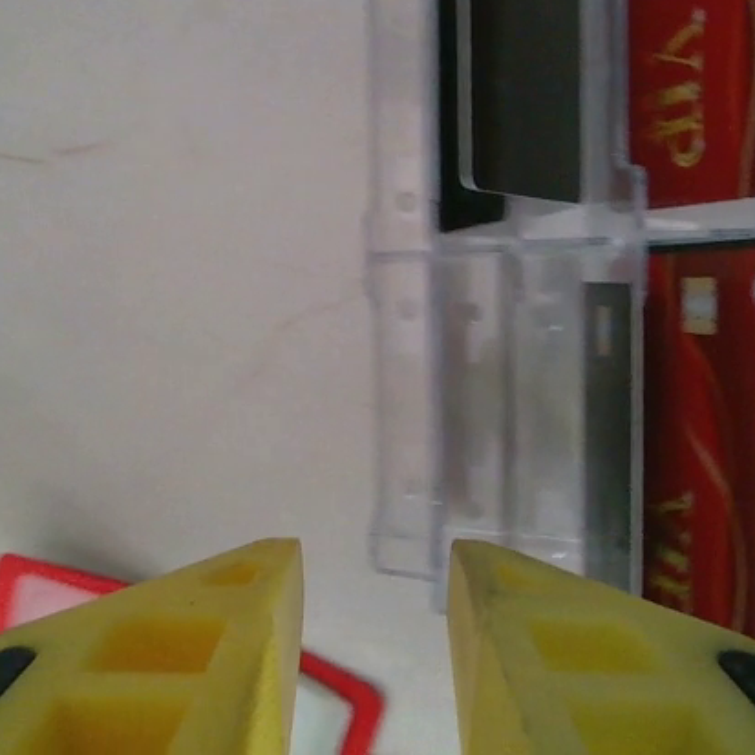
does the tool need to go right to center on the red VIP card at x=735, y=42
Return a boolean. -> True
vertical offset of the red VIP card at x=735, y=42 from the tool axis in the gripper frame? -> Up by 5.9 centimeters.
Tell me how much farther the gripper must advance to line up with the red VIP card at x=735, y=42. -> Approximately 6.9 centimeters.
